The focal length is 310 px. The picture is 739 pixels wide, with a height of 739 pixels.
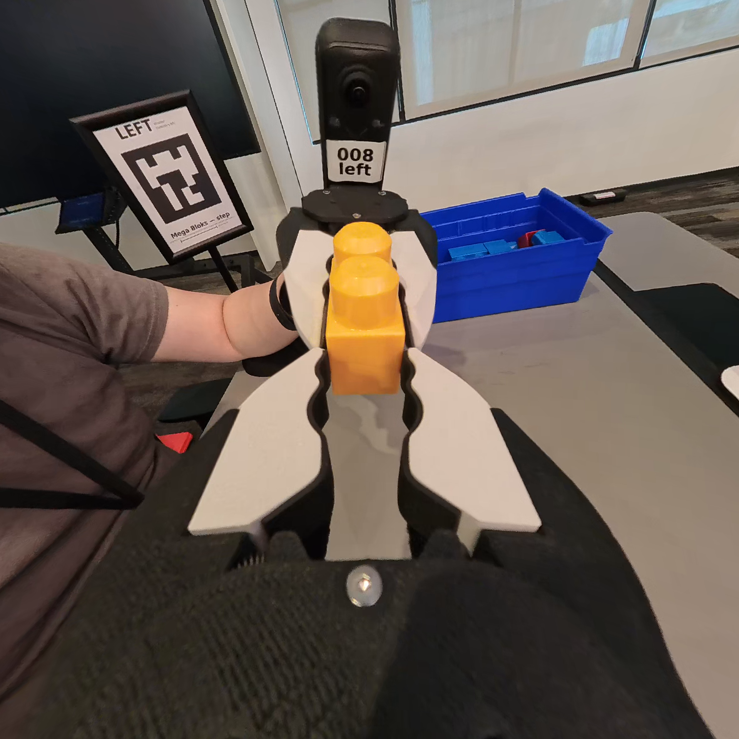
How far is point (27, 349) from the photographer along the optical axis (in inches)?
12.08

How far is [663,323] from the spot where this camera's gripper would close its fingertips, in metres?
0.447

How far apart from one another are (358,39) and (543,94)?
2887 millimetres

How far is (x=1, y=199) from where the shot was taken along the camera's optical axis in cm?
136.3

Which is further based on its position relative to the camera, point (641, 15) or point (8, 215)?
point (8, 215)

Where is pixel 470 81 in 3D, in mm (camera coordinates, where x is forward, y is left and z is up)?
(2158, -706, 2008)

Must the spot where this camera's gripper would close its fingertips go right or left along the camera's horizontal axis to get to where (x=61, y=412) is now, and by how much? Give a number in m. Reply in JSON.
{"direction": "left", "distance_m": 0.316}

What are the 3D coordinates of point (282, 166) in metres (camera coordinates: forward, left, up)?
(2.300, 0.644, 1.509)

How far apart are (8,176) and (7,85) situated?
0.358 m

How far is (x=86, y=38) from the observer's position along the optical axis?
1.012m

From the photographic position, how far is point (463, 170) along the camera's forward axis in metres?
2.451

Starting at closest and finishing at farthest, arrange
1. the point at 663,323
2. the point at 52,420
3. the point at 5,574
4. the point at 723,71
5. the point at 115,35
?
the point at 5,574 < the point at 52,420 < the point at 663,323 < the point at 115,35 < the point at 723,71

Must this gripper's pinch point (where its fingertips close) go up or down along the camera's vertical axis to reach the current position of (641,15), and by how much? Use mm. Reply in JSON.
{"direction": "up", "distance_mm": 2177}

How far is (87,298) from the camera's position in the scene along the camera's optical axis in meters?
0.342

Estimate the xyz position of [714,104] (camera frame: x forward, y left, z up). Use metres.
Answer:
(2.104, -2.344, 1.801)

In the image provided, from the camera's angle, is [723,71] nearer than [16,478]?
No

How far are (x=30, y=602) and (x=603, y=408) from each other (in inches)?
21.96

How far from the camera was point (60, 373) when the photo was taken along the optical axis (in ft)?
1.068

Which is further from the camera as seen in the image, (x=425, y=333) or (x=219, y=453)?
(x=425, y=333)

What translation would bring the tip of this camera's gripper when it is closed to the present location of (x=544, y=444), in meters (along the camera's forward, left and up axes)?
(0.161, -0.174, -0.080)

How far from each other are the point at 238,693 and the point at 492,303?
47.8 cm

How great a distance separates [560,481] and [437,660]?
48mm

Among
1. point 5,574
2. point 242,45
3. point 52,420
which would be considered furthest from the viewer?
point 242,45

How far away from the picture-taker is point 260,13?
1950mm

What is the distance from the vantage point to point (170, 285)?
279.5 cm

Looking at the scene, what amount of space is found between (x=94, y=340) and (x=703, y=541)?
1.975ft

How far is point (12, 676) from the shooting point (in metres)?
0.257
